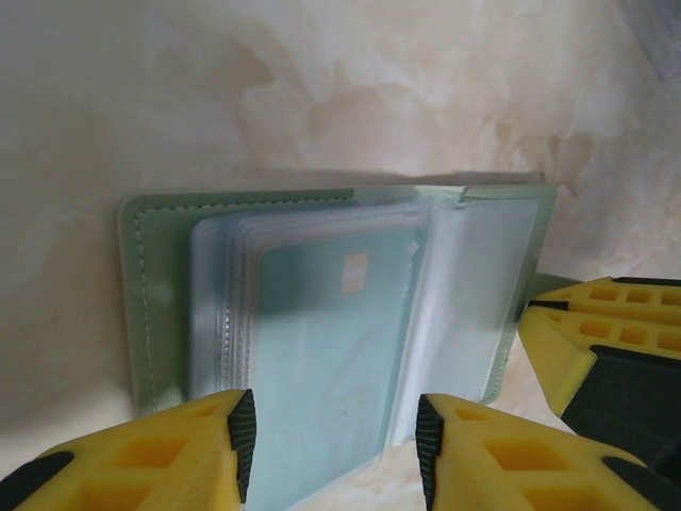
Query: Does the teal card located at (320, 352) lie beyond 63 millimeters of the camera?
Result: Yes
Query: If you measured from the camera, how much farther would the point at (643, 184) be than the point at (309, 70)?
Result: 138 millimeters
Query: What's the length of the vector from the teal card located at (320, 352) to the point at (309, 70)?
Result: 71 millimeters
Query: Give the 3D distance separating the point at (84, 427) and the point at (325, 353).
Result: 60 millimeters
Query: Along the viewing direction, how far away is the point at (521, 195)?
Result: 154 millimeters
